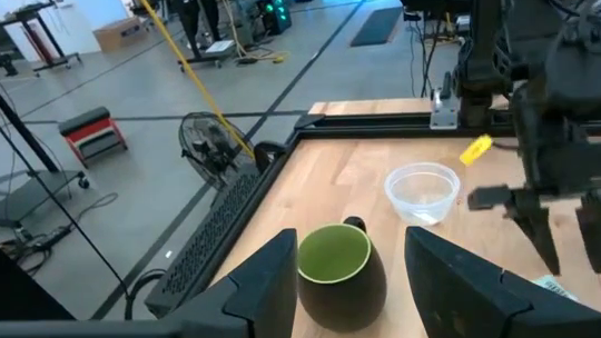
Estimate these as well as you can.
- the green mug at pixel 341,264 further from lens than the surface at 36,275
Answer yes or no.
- No.
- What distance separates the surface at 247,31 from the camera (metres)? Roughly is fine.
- 5.0 meters.
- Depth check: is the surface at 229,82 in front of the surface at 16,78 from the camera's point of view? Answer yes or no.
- Yes.
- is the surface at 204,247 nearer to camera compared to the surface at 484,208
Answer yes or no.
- No.
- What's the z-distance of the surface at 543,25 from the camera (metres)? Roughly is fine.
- 0.4 meters.
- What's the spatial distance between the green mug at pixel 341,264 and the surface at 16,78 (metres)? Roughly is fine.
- 7.5 meters.
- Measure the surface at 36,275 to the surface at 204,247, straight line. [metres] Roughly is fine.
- 2.0 meters.
